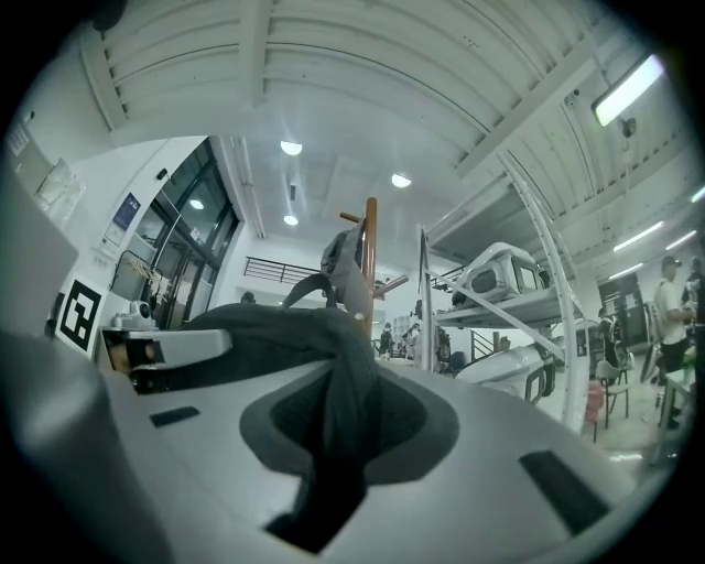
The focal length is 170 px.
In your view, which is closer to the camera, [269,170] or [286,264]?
[269,170]

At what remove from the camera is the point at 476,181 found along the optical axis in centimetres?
124.5

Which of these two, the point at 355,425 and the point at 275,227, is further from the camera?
the point at 275,227

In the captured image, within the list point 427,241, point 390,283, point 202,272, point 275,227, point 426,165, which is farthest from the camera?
point 275,227

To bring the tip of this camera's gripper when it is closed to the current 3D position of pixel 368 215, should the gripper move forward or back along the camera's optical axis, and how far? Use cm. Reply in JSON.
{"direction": "forward", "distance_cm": 33.9}

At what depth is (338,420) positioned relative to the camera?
3.25 inches

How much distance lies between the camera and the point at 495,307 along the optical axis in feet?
1.50

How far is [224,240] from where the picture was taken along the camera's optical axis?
442.8 centimetres

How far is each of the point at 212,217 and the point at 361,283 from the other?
523.3cm

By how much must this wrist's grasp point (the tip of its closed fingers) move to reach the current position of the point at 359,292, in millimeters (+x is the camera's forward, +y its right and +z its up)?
(216, 24, 26)

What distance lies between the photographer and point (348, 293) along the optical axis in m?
0.33

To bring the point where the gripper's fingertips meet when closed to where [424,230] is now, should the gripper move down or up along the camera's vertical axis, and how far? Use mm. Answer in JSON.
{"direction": "up", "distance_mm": 340}

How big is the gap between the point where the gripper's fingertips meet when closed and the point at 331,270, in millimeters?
293

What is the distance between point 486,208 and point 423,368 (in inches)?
30.06

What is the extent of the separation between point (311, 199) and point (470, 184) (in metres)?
4.20

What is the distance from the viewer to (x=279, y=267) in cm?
586.2

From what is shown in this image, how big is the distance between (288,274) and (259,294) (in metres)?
1.24

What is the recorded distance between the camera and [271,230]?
599.2 cm

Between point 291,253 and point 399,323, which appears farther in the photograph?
point 291,253

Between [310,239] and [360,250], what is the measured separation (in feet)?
20.75

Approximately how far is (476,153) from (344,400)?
189.6cm

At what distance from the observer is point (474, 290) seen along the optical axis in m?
0.55

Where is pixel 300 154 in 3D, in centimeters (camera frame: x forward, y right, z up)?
(326.7, -119.1, 290.6)

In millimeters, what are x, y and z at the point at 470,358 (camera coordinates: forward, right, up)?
(2762, 2440, -1626)

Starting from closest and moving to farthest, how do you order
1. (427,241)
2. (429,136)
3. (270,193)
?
(427,241) → (429,136) → (270,193)

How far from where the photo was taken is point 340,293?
346mm

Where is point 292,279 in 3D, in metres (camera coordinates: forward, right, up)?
(5.851, -2.135, -0.015)
